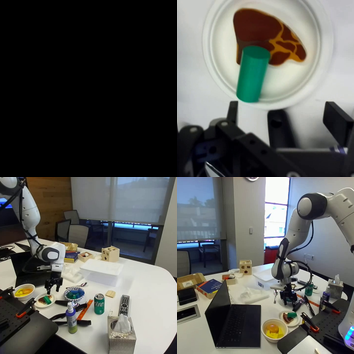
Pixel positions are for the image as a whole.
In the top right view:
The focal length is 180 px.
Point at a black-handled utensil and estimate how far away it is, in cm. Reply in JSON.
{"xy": [278, 127], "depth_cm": 22.5}
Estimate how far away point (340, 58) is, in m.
0.197
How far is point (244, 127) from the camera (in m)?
0.268
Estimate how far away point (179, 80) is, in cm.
28.2
